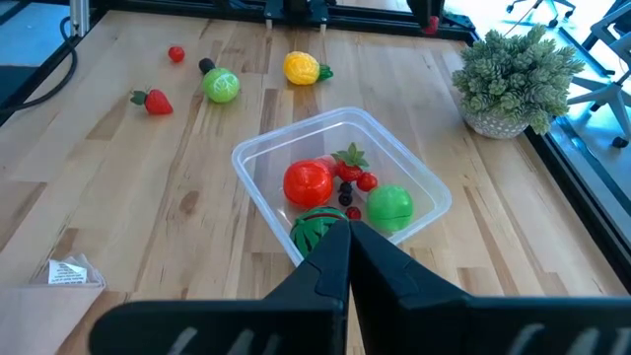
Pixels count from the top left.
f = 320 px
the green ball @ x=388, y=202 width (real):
4.4 centimeters
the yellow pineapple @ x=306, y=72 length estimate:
7.5 centimeters
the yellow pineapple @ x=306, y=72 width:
4.6 centimeters
